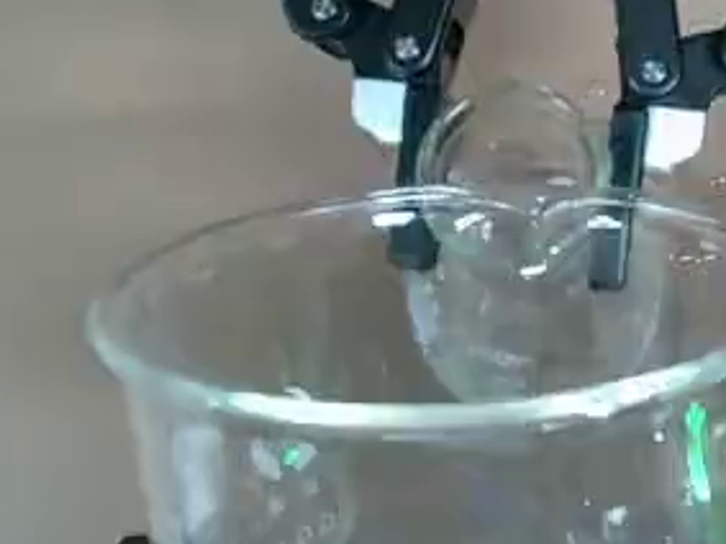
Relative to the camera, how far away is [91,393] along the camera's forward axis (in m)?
0.367

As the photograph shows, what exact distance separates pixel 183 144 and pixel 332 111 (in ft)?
0.182

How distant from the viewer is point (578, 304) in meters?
0.205

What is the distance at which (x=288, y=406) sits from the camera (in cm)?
14.0

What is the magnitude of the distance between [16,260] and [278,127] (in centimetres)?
10.4

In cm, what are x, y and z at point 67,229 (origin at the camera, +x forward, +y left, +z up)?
(37.9, 10.4, 1.6)

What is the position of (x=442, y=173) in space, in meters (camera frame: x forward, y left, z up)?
(0.209, -0.017, 0.021)

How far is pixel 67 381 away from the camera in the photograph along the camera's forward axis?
36.9 cm

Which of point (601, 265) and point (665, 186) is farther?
point (665, 186)

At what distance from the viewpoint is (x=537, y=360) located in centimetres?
20.6

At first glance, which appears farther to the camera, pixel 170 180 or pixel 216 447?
pixel 170 180

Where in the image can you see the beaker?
(473, 370)

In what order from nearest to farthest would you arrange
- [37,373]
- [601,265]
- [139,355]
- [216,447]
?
1. [216,447]
2. [139,355]
3. [601,265]
4. [37,373]

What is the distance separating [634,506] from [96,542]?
23.5 centimetres

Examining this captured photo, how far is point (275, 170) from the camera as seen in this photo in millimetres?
372

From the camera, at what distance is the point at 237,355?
203 millimetres

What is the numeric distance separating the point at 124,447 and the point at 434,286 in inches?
7.52

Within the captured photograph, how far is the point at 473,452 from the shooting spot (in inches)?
6.09
